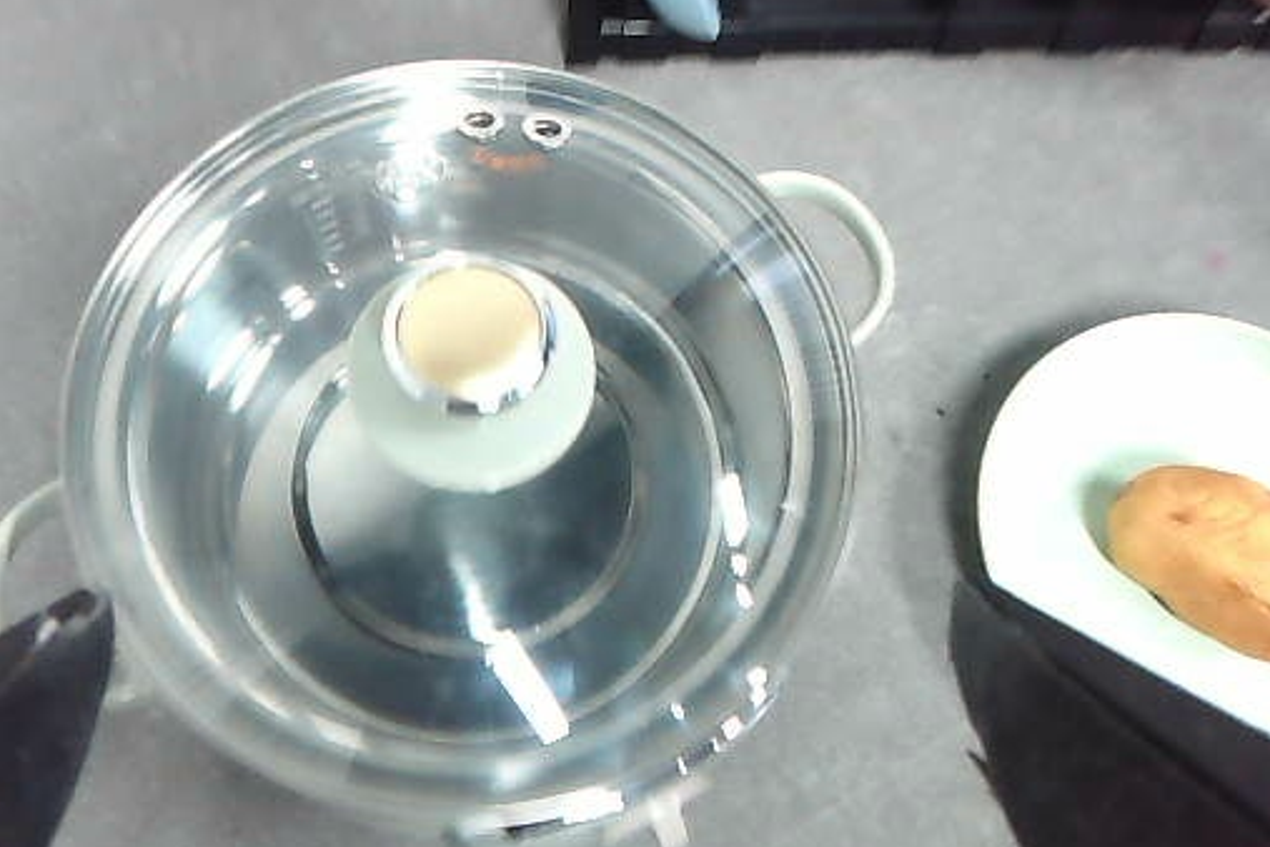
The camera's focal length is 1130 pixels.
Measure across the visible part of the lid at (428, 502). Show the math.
Real span ≈ 23.8 cm
Opposite edges: (298, 787), (616, 92)
Apparent span = √((616 − 298)² + (787 − 92)²) = 764 px
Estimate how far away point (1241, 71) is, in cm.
58.8
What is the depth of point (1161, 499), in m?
0.454
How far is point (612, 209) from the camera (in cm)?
40.8
